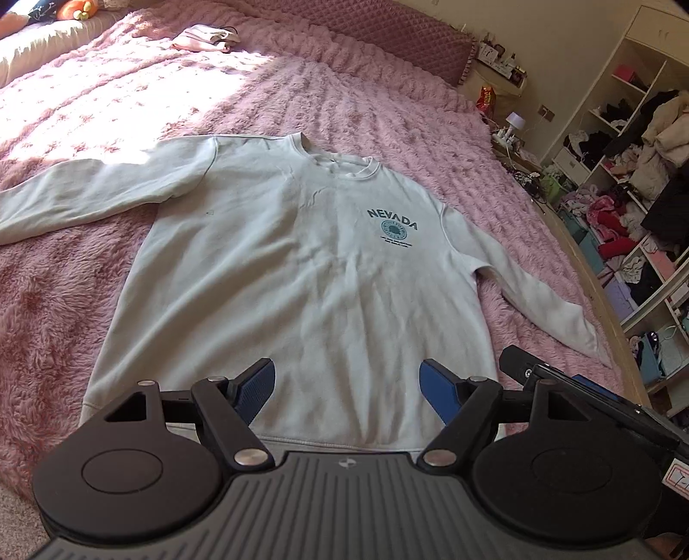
1. quick q: the pale grey long-sleeved sweatshirt seen at <293, 267> under 17 centimeters from the cam? Write 1 for yes and 0 for no.
0
2. What distance is point <507, 140> from the camera at? Tell me briefly.
That's 145.6 centimeters.
3. Do you think point <352, 235> or point <312, 126> is closer to the camera? Tell me briefly.
I'd say point <352, 235>.
4. Is point <231, 299> set back farther from the camera than point <311, 216>? Write 1 for yes and 0 for no.
0
5. Give an estimate of the distance between the pale grey long-sleeved sweatshirt seen at <293, 267> and point <352, 235>. Tell me briefly.
I get 12.9 centimeters.
